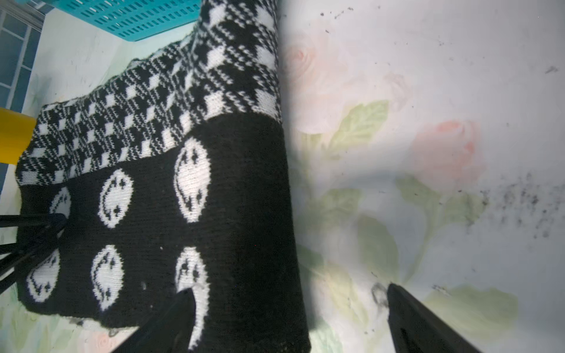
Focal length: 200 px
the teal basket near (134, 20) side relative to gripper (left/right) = left
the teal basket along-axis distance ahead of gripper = 262 mm
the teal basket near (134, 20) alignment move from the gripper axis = 202 mm left; 149 mm up
